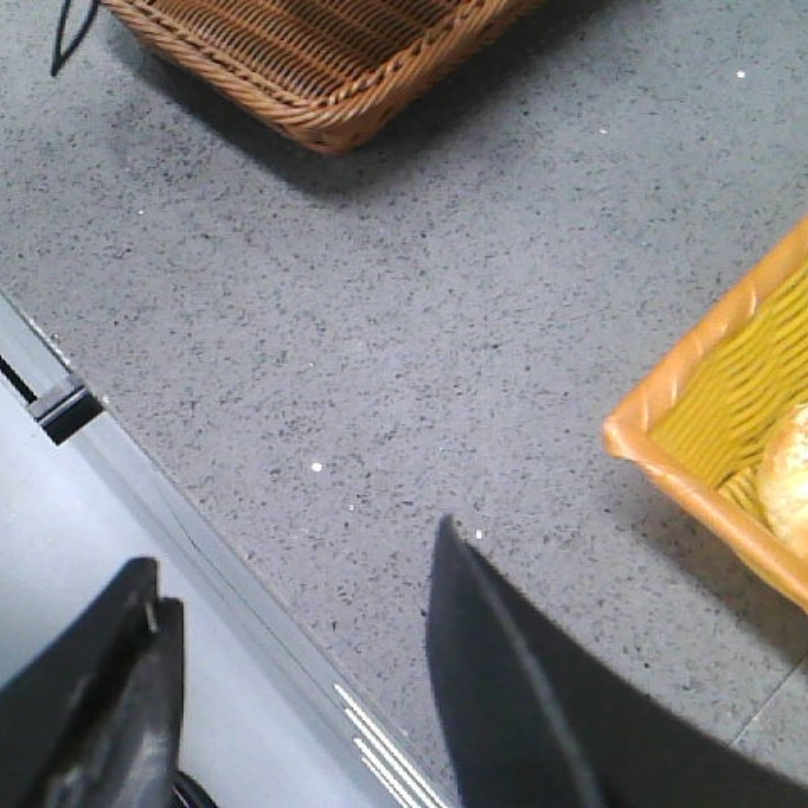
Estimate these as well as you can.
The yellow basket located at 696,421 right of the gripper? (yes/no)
yes
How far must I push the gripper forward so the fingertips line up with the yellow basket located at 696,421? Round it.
7 in
